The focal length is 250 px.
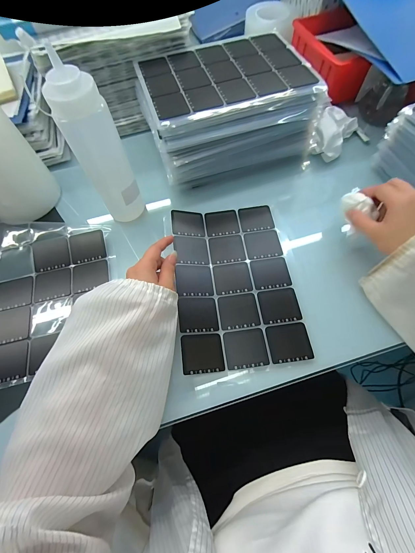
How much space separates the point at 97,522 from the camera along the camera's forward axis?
0.280m

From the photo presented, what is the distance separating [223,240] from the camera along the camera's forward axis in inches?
16.17

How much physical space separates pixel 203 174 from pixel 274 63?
8.41 inches

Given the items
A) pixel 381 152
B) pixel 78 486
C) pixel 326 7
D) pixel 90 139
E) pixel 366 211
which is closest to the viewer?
pixel 78 486

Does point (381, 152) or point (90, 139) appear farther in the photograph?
point (381, 152)

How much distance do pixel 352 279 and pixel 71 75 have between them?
43.5 centimetres

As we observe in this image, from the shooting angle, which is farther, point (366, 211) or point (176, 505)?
point (366, 211)

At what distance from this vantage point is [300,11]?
599 mm

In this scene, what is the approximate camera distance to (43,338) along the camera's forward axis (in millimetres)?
353

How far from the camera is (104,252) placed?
40.5 centimetres

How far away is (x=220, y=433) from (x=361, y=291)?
34.2 centimetres

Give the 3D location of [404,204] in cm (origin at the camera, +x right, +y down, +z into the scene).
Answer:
(24.7, -8.9, 31.0)

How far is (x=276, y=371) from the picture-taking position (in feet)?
1.051

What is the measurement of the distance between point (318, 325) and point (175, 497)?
30.2 cm

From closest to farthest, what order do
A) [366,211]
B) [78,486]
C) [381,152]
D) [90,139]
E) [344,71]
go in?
[78,486] < [90,139] < [366,211] < [381,152] < [344,71]

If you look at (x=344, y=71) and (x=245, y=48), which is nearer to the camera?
(x=245, y=48)

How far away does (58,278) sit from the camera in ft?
1.277

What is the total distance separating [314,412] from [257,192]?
425 millimetres

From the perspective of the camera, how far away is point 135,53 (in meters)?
0.446

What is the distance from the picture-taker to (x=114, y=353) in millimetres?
268

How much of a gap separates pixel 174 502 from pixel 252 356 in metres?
0.215

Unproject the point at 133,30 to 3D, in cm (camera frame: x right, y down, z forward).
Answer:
(-12.3, -40.9, 41.3)

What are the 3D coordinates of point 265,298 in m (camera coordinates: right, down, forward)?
(0.084, 0.032, 0.363)
